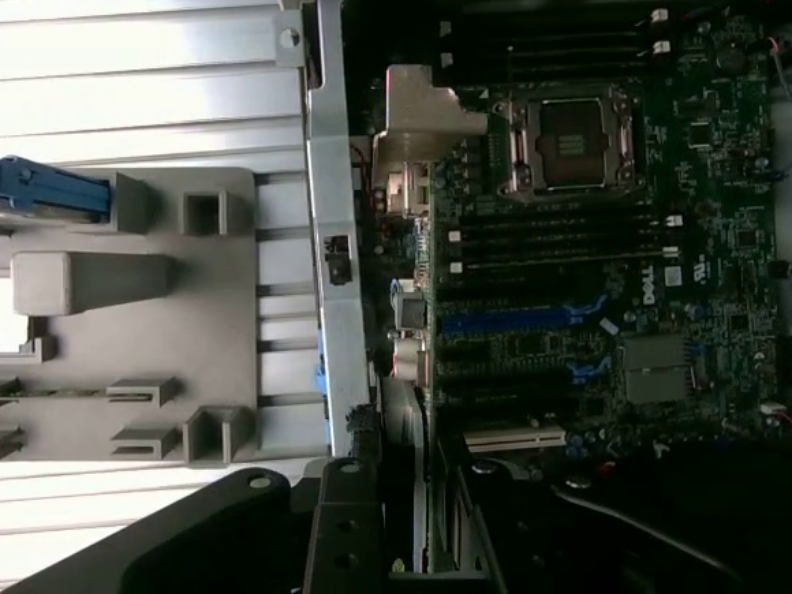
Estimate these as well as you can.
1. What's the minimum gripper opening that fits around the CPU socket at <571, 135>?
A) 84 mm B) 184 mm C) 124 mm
A) 84 mm
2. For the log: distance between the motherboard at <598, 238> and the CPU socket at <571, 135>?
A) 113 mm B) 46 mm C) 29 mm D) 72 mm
D) 72 mm
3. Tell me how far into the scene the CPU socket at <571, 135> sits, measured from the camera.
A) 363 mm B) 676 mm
A) 363 mm
